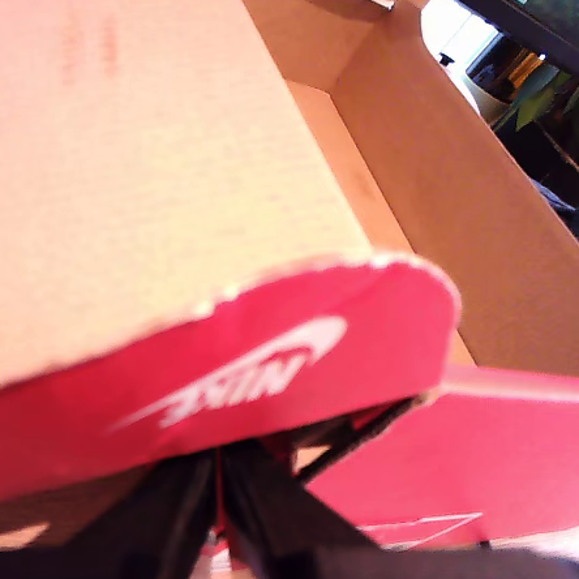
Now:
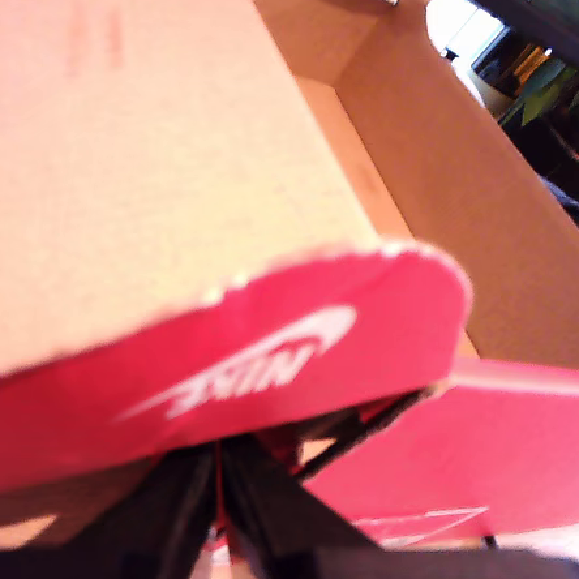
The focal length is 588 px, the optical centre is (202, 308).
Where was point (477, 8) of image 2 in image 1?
[471, 14]
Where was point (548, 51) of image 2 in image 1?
[542, 56]
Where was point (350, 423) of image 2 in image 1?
[343, 430]
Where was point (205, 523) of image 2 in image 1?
on the gripper
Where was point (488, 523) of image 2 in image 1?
[483, 528]
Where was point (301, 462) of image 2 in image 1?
[296, 469]
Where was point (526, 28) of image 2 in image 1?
[519, 33]
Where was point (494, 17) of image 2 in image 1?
[488, 23]
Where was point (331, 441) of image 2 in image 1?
[326, 448]
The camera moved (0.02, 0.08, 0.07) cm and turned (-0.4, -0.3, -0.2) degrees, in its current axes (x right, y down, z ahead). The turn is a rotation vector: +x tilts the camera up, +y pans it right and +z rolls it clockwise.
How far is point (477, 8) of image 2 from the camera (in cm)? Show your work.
Match in image 1: (471, 14)
Lens distortion: small
With the camera's turn undone = (471, 14) rotated by (0.4, 0.3, 0.2) degrees = (477, 9)
Parallax in y = 9 - 8 = 1 px, too small to triangulate
Estimated depth ~ 45.9 cm
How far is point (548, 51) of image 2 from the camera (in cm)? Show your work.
Match in image 1: (542, 56)
Lens distortion: small
With the camera's turn undone = (542, 56) rotated by (0.4, 0.3, 0.2) degrees = (548, 52)
Parallax in y = 52 - 51 = 1 px, too small to triangulate
Estimated depth ~ 47.9 cm
